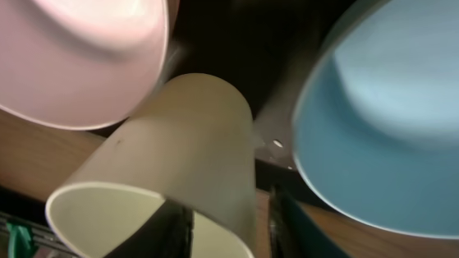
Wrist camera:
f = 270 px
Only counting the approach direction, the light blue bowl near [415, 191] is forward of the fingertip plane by 0.031 m.
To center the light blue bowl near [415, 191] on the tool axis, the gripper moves 0.093 m to the right and 0.021 m down.
